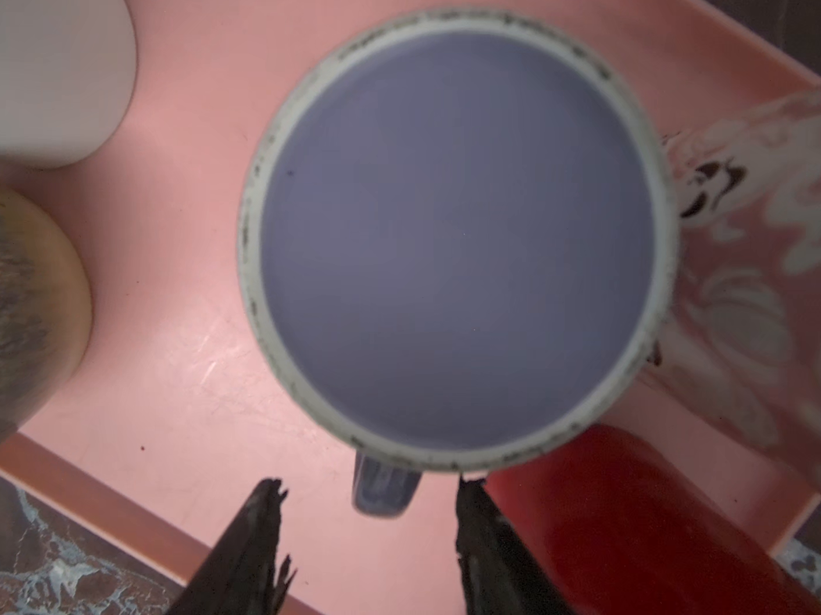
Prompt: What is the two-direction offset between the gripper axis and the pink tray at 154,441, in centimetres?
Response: 9.1 cm left and 4.7 cm down

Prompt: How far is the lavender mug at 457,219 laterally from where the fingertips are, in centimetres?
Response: 1.5 cm right

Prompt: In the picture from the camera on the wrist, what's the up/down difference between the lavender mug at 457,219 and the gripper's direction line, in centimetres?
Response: 6.6 cm up

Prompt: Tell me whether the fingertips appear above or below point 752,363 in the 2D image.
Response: below

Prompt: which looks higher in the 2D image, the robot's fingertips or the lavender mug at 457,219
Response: the lavender mug at 457,219

